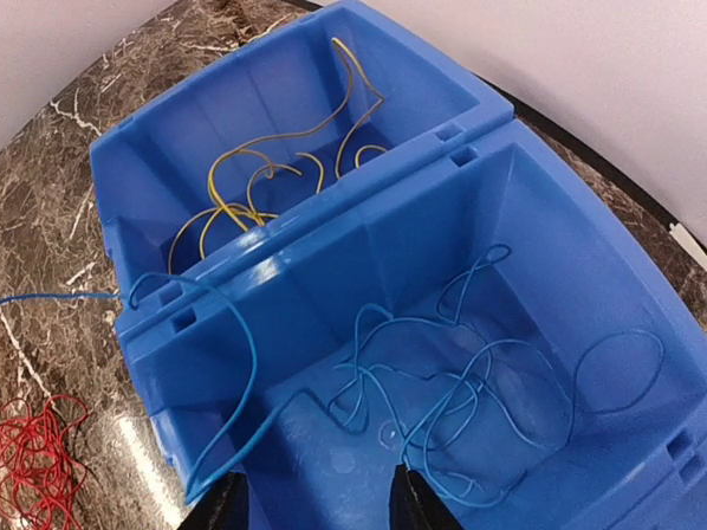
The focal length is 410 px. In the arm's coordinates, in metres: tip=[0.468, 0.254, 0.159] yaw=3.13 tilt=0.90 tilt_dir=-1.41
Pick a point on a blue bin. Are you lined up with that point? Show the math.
Blue bin: pixel (577, 283)
Where the gripper would land if it went straight down: (371, 472)
Error right in the image ≈ 0.107 m
Error up in the image ≈ 0.075 m
Image right, in the arm's axes = (cos(yaw), sin(yaw)) = (cos(3.13), sin(3.13)) = (-1.000, 0.012)
Image up, in the arm's axes = (-sin(yaw), cos(yaw)) = (-0.012, -1.000)
Move = error right × image right + error up × image up = 0.107 × (-1.000, 0.012) + 0.075 × (-0.012, -1.000) = (-0.108, -0.074) m
New position = tip + move = (0.468, 0.254) + (-0.108, -0.074) = (0.360, 0.180) m
Length of the move = √((-0.108)² + (-0.074)²) = 0.131 m
Lined up (within 0.02 m)? 0.131 ≥ 0.02, so no
